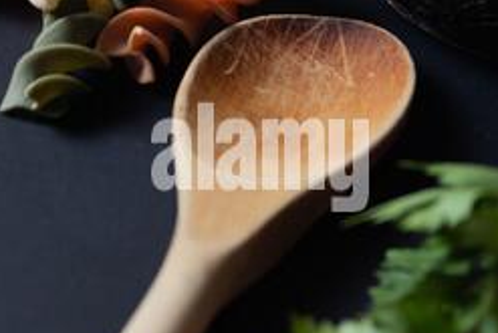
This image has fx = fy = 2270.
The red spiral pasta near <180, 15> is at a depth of 18.7 inches.
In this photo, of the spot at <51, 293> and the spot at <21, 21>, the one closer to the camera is the spot at <51, 293>.
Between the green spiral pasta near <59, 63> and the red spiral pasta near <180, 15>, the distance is 1.2 inches.
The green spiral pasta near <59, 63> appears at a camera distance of 18.1 inches.
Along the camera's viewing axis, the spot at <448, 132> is 18.0 inches out.
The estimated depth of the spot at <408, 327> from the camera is 14.5 inches.
